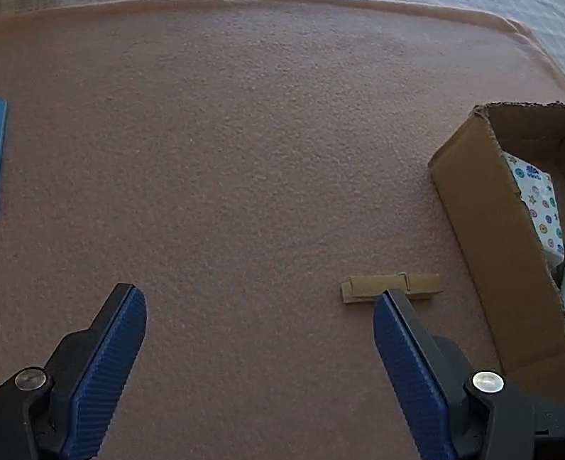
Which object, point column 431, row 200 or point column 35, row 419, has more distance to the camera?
point column 431, row 200
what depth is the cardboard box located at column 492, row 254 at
24 cm
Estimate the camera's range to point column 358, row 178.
27 cm
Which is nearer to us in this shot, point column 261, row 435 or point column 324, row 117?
point column 261, row 435
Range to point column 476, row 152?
24 cm
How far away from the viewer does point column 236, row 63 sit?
28 cm
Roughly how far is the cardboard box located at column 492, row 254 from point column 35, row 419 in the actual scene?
24 cm
